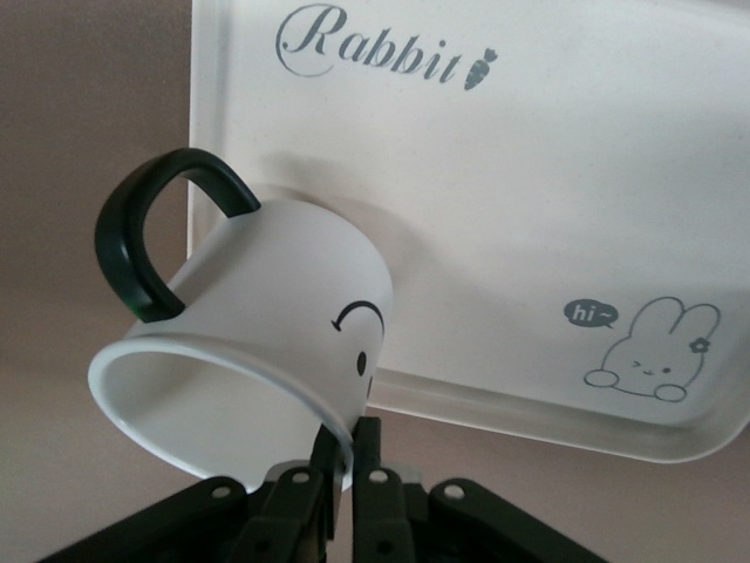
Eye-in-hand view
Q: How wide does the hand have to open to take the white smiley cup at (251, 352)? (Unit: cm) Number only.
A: 8.8
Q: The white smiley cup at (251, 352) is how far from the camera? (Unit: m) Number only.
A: 0.120
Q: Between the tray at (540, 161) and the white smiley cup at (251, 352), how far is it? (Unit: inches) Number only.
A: 5.8
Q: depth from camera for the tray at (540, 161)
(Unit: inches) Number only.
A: 7.7
